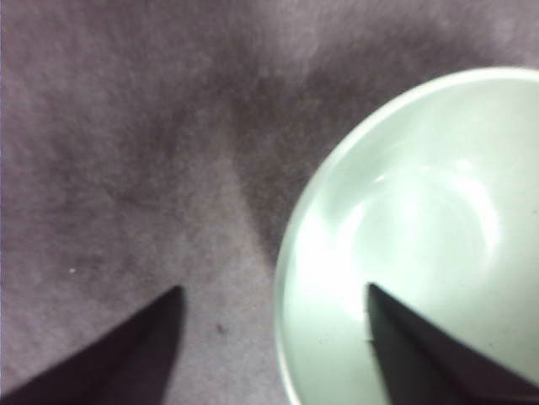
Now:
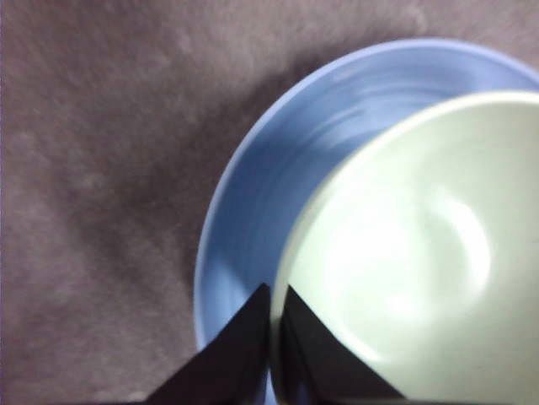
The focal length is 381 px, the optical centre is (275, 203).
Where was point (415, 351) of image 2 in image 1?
out of view
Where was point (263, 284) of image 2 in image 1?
on the gripper
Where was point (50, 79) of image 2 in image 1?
out of view
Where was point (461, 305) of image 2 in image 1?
out of view
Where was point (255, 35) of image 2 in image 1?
out of view
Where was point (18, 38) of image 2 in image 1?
out of view
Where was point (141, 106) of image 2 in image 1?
out of view
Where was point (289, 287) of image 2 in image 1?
on the gripper
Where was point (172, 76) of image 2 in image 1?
out of view
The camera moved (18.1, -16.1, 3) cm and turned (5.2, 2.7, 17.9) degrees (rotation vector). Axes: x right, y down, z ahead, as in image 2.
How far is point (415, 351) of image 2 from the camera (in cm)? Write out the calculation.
Match in image 1: out of view, so can't triangulate
Estimated depth: about 16.5 cm
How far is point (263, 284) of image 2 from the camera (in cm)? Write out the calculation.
Match in image 1: it moves with the camera, so can't triangulate
Estimated depth: about 12.0 cm
